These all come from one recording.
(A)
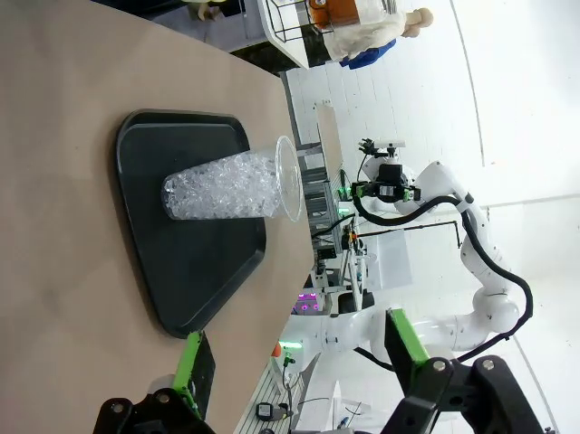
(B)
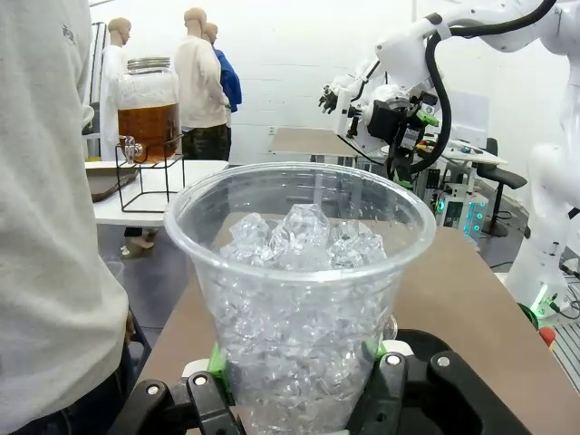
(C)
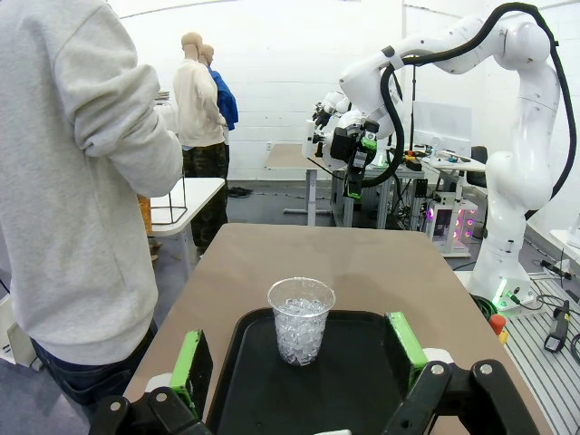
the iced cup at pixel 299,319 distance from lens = 39.8 centimeters
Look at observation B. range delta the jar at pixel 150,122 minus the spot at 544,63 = -155.2 centimeters
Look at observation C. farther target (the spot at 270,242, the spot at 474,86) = the spot at 474,86
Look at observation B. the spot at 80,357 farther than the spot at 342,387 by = 19.8 centimeters
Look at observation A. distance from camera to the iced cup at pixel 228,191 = 33.1 centimeters
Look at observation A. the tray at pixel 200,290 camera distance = 41.2 centimeters
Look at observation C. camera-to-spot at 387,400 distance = 38.2 centimeters
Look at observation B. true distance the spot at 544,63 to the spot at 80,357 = 374.8 centimeters
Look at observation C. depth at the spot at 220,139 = 215.3 centimeters
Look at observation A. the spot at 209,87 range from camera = 48.7 centimeters
